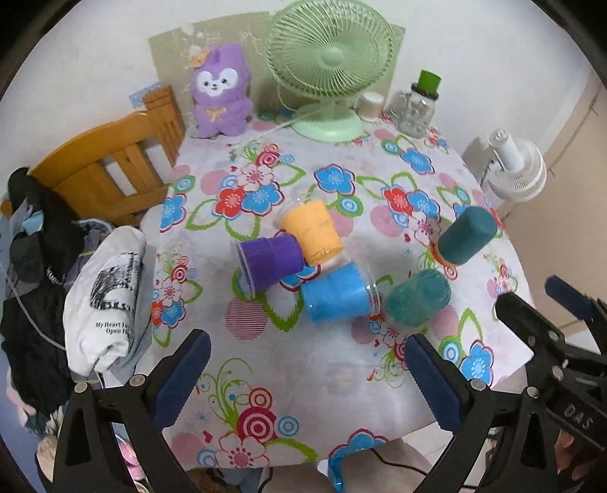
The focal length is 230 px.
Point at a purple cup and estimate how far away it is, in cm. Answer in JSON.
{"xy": [271, 261], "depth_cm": 26.7}
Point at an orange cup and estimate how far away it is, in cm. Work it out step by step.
Pixel: (312, 231)
Edge pixels: (297, 241), (334, 221)
Apparent span = √((334 − 297)² + (241 − 221)²) = 42 px
Physical span ≈ 5.5 cm
Depth = focal length × physical span / apparent span = 230 × 5.5 / 42 = 30.1 cm
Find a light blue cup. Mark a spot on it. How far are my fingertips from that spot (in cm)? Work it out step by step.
Where the fingertips would meet: at (305, 324), depth ≈ 13.1 cm
Light blue cup: at (336, 294), depth ≈ 25.3 cm
Ahead = object depth − fingertip depth = 25.3 − 13.1 = 12.2 cm
Right of the fingertips ≈ 3.3 cm
Down from the fingertips ≈ -0.2 cm
Straight-line distance = √(ahead² + right² + down²) = √(12.2² + 3.3² + (-0.2)²) = 12.6 cm
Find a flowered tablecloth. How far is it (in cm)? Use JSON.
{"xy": [341, 398], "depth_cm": 25.6}
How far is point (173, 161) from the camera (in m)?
0.527
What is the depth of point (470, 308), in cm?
31.1
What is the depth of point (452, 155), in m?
0.484
